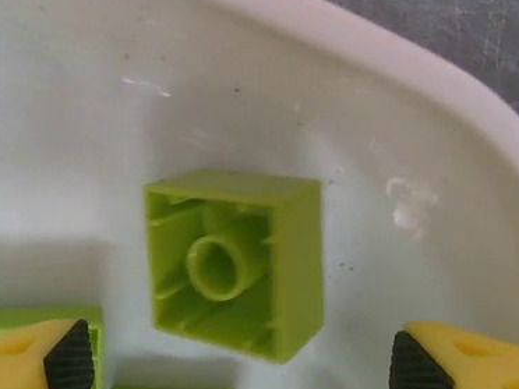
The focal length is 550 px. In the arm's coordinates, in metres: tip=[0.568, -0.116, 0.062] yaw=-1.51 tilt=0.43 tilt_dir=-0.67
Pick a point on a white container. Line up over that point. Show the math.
White container: pixel (20, 52)
Going straight down, the gripper lands at: (217, 307)
Error right in the picture ≈ -0.036 m
Error up in the picture ≈ 0.051 m
Picture right, in the arm's axes = (cos(yaw), sin(yaw)) = (cos(-1.51), sin(-1.51)) = (0.061, -0.998)
Picture up, in the arm's axes = (-sin(yaw), cos(yaw)) = (0.998, 0.061)
Move = error right * picture right + error up * picture up = -0.036 * (0.061, -0.998) + 0.051 * (0.998, 0.061) = (0.049, 0.039) m
Target = tip + move = (0.568, -0.116) + (0.049, 0.039) = (0.617, -0.077) m
Distance to move = sqrt(0.049^2 + 0.039^2) = 0.063 m
Lined up before moving (within 0.02 m)? 0.063 >= 0.02, so no
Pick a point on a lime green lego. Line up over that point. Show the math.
Lime green lego: pixel (233, 236)
Going straight down, the gripper lands at: (217, 307)
Error right in the picture ≈ 0.002 m
Error up in the picture ≈ 0.016 m
Picture right, in the arm's axes = (cos(yaw), sin(yaw)) = (cos(-1.51), sin(-1.51)) = (0.061, -0.998)
Picture up, in the arm's axes = (-sin(yaw), cos(yaw)) = (0.998, 0.061)
Move = error right * picture right + error up * picture up = 0.002 * (0.061, -0.998) + 0.016 * (0.998, 0.061) = (0.016, -0.001) m
Target = tip + move = (0.568, -0.116) + (0.016, -0.001) = (0.584, -0.117) m
Distance to move = sqrt(0.016^2 + (-0.001)^2) = 0.016 m
Lined up before moving (within 0.02 m)? 0.016 < 0.02, so yes
